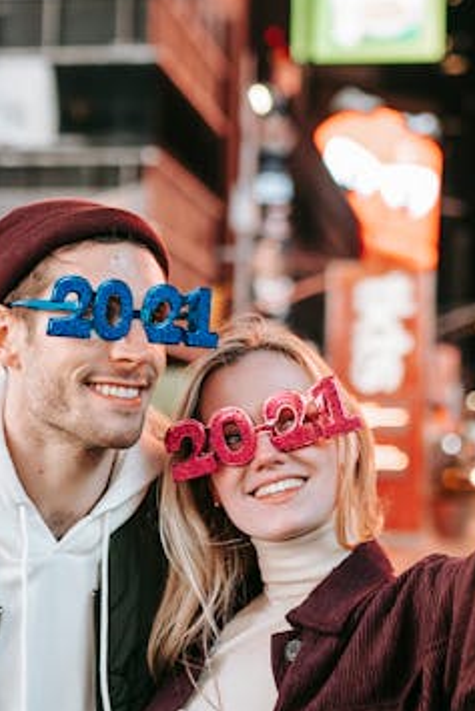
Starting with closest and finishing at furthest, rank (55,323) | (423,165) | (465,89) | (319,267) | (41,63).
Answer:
(55,323)
(423,165)
(41,63)
(319,267)
(465,89)

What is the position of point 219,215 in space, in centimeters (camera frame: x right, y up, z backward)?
(-60, 466, -4168)

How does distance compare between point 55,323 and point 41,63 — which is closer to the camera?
point 55,323

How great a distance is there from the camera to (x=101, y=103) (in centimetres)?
3120

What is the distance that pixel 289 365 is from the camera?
2.29 metres

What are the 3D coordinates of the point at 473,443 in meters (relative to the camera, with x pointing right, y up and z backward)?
(11.97, -4.47, -62.19)

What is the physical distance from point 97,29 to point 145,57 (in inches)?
54.5

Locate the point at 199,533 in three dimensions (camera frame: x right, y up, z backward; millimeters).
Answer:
(-72, -339, -2329)

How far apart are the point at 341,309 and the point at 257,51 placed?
18801mm

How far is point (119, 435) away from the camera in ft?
7.21

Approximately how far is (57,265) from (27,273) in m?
0.07

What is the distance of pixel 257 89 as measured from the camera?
22.1 m

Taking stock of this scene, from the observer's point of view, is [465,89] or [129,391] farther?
[465,89]

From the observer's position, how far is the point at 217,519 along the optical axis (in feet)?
7.83

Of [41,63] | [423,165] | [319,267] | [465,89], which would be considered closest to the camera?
[423,165]

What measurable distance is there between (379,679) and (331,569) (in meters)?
0.29

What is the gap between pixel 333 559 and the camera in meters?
2.18

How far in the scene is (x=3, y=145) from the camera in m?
30.9

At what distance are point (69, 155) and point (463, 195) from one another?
48864 millimetres

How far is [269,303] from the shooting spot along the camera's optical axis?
31512 millimetres

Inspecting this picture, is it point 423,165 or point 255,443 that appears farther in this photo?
point 423,165

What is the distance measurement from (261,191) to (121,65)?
4.60 meters

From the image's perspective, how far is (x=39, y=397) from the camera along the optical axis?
2262mm
